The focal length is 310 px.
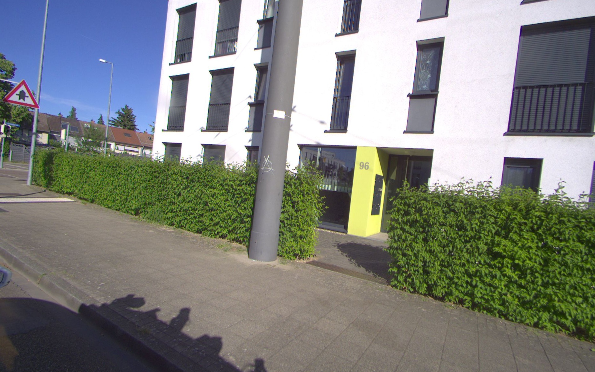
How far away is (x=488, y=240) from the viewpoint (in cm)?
405

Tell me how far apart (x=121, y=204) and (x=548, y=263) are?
9773mm

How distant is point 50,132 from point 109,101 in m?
41.8

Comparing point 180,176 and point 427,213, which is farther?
point 180,176

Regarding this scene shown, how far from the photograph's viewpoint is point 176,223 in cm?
745

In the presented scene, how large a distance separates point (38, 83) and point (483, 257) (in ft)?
53.9

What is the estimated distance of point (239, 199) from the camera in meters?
6.36

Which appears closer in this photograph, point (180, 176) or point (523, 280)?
point (523, 280)

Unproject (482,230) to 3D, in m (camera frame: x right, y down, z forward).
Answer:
(2.45, 0.47, 4.09)

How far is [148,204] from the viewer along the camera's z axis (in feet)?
26.6

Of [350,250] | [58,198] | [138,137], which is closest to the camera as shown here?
[350,250]

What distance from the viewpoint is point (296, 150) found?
990cm

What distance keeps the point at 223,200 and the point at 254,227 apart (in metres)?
1.04

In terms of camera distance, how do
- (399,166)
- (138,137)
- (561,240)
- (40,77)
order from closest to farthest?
(561,240)
(399,166)
(40,77)
(138,137)

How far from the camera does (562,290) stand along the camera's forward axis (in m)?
3.71

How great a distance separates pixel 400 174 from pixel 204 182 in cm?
582

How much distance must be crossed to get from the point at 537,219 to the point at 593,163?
386cm

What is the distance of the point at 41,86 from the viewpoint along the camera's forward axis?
12625mm

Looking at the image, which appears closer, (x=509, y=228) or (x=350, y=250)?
(x=509, y=228)

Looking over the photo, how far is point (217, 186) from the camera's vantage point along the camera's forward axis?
673 centimetres

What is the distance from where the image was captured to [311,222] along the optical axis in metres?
5.96

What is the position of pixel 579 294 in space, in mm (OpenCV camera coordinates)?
(3252, 1115, 3545)

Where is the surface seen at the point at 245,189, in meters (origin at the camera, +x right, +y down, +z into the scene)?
(-1.07, -0.09, 6.15)
